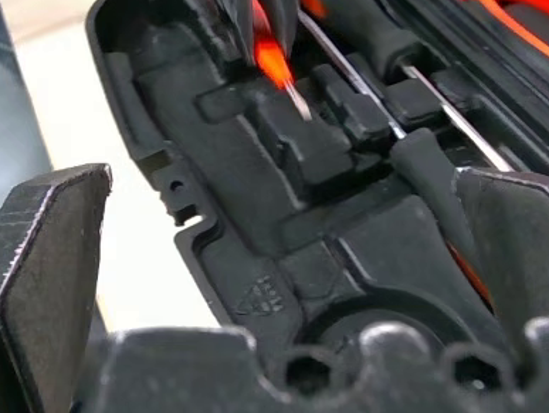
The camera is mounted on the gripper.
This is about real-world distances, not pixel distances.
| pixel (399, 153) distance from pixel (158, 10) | 14 cm |
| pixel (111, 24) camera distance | 25 cm |
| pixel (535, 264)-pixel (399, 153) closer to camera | pixel (535, 264) |
